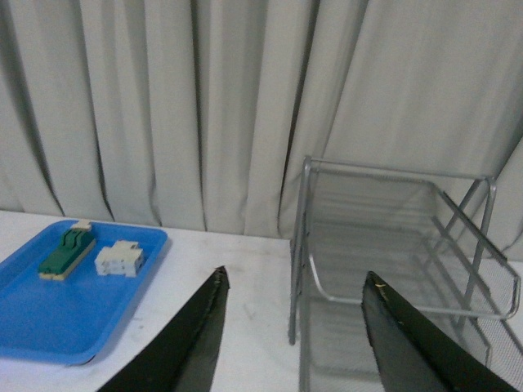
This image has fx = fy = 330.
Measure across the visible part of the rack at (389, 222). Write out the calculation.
Real size ~ 29.6 cm
Edges: (292, 273), (516, 273)
Apparent size = 516 - 292 = 224 px
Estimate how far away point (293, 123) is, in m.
0.607
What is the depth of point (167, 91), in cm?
57.6
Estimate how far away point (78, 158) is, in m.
0.667
